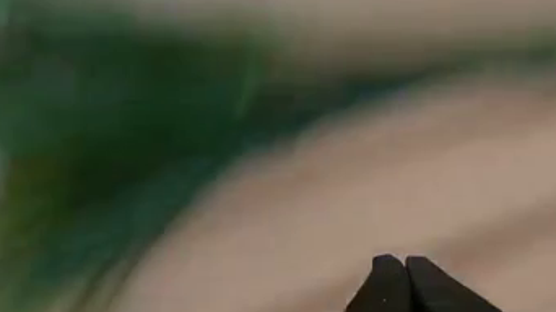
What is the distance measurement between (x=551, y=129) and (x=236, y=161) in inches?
5.23

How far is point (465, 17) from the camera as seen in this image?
0.656 ft

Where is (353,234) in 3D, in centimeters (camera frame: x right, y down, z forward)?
(3.2, 3.3, 21.9)

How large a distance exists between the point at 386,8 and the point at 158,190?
0.365 feet

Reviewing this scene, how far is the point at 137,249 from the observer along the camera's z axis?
8.50 inches

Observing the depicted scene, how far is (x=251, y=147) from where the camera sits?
0.209 metres

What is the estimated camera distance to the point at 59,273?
0.217 m

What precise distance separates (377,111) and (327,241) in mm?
58

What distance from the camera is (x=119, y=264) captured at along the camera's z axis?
21.7 centimetres

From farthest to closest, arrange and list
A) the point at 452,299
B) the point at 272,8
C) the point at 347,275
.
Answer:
the point at 347,275 → the point at 272,8 → the point at 452,299

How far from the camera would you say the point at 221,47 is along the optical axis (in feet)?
0.655

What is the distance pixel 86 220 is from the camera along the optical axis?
21.3cm

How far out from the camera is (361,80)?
20.4cm

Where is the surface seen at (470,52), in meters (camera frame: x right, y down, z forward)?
(0.076, -0.041, 0.203)

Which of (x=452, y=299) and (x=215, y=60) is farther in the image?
(x=215, y=60)

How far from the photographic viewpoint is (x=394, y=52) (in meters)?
0.202

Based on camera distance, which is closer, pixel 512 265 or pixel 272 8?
pixel 272 8

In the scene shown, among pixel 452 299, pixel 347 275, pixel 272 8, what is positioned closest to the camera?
pixel 452 299

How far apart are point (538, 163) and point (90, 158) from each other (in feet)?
0.596

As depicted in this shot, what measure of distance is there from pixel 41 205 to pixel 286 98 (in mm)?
101

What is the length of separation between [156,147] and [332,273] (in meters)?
0.088

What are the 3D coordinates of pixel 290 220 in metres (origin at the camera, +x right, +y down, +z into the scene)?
(0.006, 0.026, 0.216)

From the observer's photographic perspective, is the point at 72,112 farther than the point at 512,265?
No
